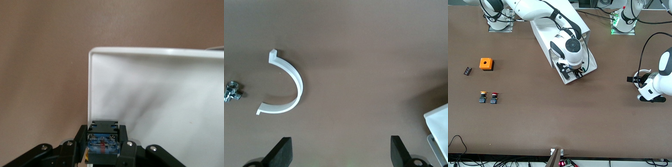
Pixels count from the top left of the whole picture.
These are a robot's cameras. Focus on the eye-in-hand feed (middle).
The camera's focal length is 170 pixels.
the small metal fitting at x=231, y=91 in-plane TCP correction (cm; use signs: + is right and down) ... -29, +0
the small metal fitting at x=231, y=91 offset from the fingertips along pointing direction (cm) ... 25
